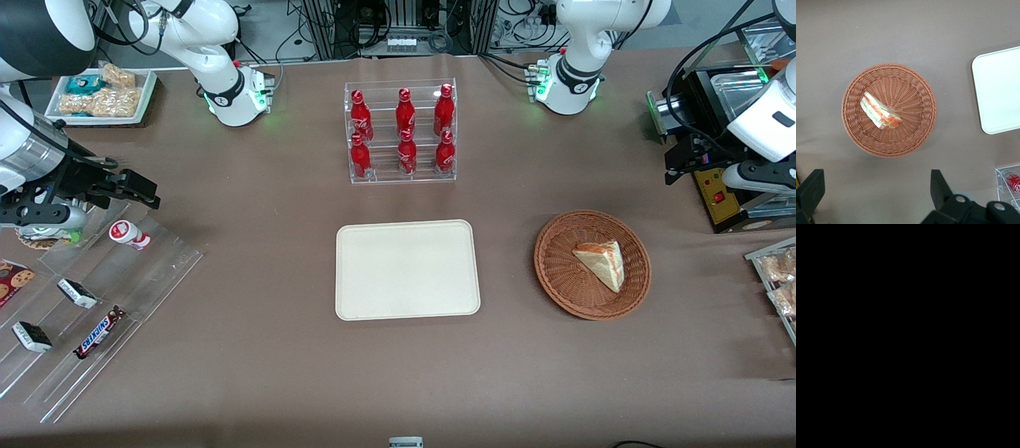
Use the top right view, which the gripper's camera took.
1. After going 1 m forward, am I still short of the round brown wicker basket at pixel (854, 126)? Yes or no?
No
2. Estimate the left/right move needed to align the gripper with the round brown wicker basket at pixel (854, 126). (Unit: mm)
Best guess: 110 mm left.
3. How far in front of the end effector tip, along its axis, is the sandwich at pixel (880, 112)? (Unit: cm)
Around 34.0 cm forward.
